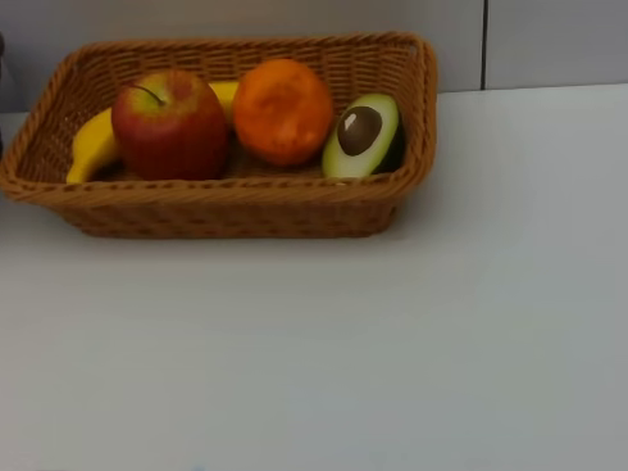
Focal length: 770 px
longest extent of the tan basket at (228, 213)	29.3 cm
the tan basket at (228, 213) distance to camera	52.1 cm
